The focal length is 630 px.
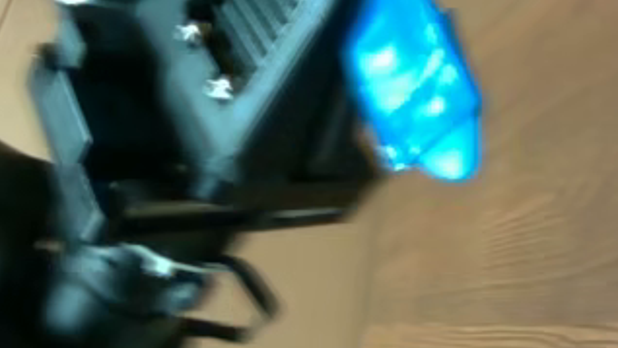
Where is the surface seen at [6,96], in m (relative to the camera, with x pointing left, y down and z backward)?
(0.456, -0.117, -0.937)

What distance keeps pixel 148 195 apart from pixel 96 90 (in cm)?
3.3

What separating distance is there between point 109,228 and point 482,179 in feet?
1.930

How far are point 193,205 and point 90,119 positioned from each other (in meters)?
0.035

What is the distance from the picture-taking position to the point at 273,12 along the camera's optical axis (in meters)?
0.160

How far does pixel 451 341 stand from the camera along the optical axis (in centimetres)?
67.2

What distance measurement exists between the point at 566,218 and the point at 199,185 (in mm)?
448

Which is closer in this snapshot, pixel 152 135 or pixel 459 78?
pixel 459 78

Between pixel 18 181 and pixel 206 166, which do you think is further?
pixel 18 181

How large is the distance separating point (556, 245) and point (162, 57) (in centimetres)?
45.0

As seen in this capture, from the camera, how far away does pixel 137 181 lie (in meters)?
0.165

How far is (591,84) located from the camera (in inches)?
21.40

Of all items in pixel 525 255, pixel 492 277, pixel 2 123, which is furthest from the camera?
pixel 2 123

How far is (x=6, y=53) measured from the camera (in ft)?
3.124

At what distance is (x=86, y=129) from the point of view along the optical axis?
16.0 centimetres

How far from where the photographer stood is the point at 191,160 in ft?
0.527

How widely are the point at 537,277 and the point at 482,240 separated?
0.111 metres

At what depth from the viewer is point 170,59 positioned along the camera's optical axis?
17.0cm

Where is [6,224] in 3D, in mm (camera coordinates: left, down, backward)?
(104, 17, -213)

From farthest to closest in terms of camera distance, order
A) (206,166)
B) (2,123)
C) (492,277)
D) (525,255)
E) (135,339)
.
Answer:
(2,123)
(492,277)
(525,255)
(135,339)
(206,166)

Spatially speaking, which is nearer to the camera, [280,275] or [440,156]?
[440,156]

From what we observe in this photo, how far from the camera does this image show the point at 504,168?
656mm

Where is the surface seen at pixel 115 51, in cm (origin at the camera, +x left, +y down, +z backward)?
(5.3, -3.3, -17.0)
